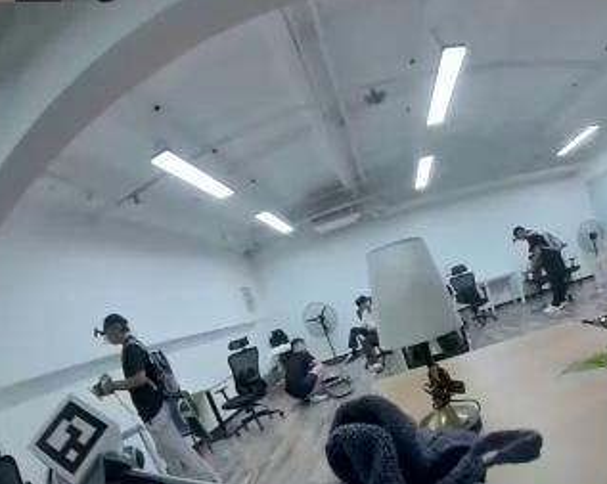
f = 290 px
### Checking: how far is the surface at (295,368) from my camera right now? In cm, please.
The camera is 353.8 centimetres from the surface at (295,368).

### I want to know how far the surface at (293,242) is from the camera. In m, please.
6.166 metres, roughly.

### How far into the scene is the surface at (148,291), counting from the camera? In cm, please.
Its depth is about 391.4 centimetres.

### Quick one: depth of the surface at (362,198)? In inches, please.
Somewhere near 224.1 inches.

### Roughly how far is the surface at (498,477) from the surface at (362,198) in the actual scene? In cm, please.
~564.2 centimetres

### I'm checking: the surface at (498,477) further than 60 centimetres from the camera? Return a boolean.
False

